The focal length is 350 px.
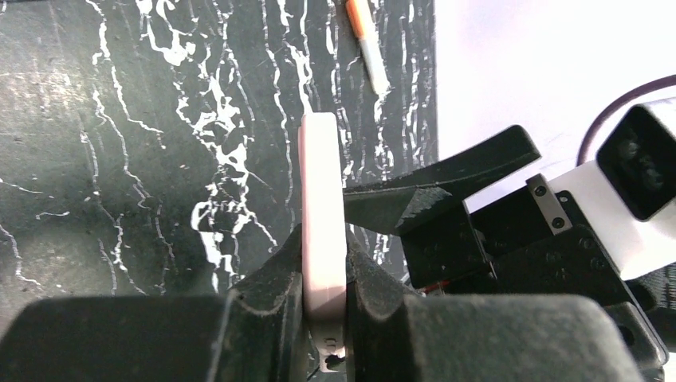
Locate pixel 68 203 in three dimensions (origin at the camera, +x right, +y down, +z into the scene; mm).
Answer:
(-137, 5, 178)

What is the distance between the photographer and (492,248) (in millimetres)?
198

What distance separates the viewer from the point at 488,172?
0.598 ft

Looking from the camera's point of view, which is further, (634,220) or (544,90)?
(544,90)

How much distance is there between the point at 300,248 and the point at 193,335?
0.262ft

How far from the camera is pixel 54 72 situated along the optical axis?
16.9 centimetres

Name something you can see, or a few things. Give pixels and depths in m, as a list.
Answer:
- pale pink strip [323, 199]: 0.109 m

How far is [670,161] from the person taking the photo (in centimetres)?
13.9

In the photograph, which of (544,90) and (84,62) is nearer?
(84,62)

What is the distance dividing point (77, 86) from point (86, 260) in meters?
0.093

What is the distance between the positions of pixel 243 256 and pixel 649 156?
256 millimetres

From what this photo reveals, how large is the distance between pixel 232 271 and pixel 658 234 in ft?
0.848

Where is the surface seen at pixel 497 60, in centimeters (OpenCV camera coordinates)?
(29.9, -24.1, 61.5)

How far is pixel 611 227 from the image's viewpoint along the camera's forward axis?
0.555 ft

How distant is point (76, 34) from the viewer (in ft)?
0.577

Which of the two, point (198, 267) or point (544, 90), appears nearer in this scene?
point (198, 267)

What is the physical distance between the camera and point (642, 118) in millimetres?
147

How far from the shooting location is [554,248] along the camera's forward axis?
165mm
